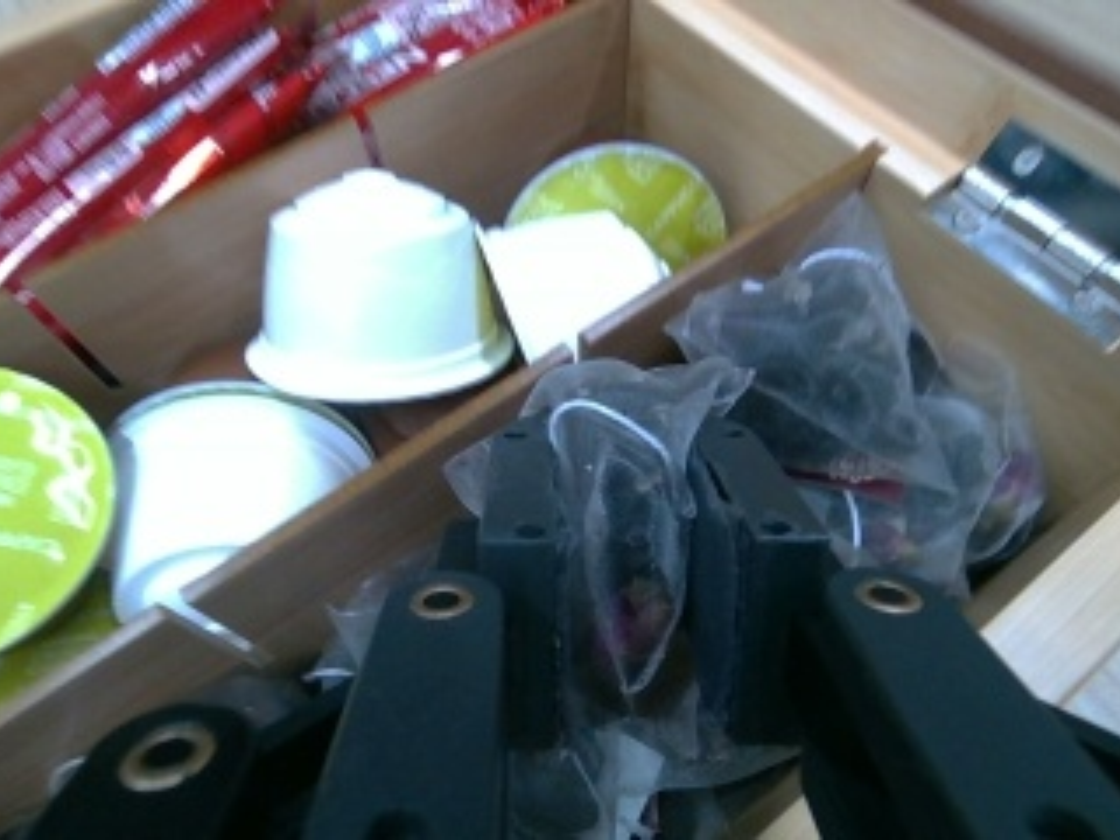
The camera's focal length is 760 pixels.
(1) Estimate, in the real 3D scene, the distance from the metal hinge located at (1086, 246) to the cup located at (386, 334).
Solution: about 12.0cm
(2) In the real world, how wide is the cup located at (386, 334)?
Solution: about 4.1cm
(3) How far is the cup located at (386, 334) from me, looking through this camera?
Solution: about 13.5cm
